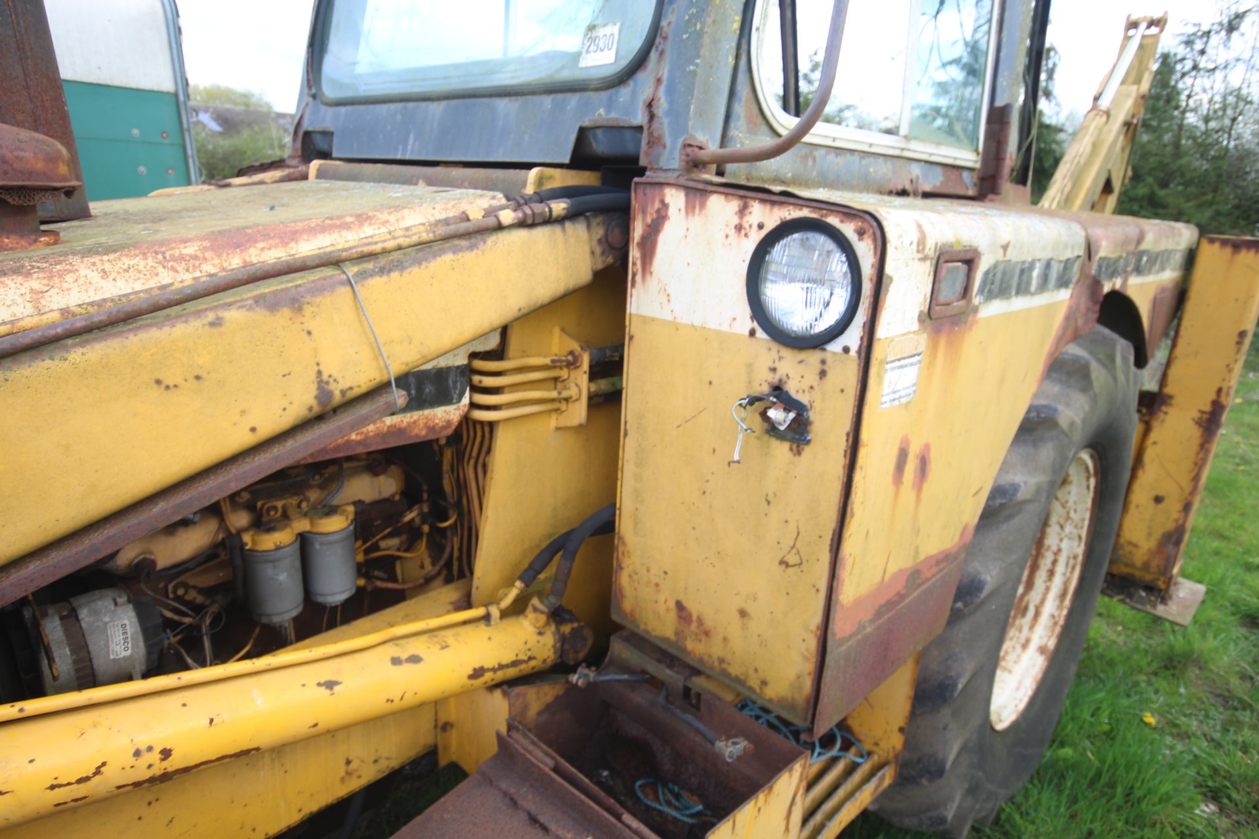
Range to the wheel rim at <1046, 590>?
2.450 m.
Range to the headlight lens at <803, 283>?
1.357 m.
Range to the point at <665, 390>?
1.540 m.
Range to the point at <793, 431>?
1.394 m.
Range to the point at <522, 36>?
1.887 m.
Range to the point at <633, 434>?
1.606 m.
